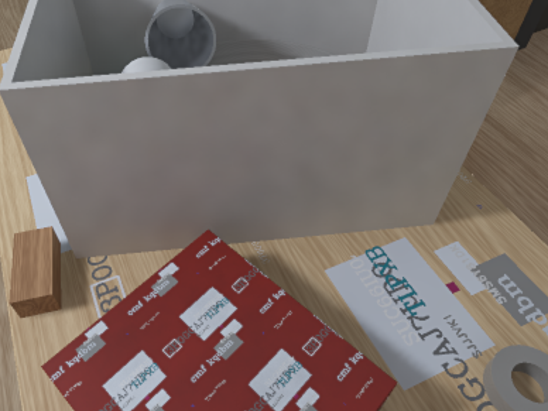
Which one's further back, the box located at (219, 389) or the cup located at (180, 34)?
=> The cup.
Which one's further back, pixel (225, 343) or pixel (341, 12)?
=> Pixel (341, 12).
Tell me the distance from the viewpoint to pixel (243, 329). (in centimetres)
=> 39.8 centimeters.
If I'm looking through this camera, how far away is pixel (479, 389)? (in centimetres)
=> 44.2 centimeters.
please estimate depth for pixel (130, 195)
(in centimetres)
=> 43.4 centimeters.
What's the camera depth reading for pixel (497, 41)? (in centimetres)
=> 38.8 centimeters.
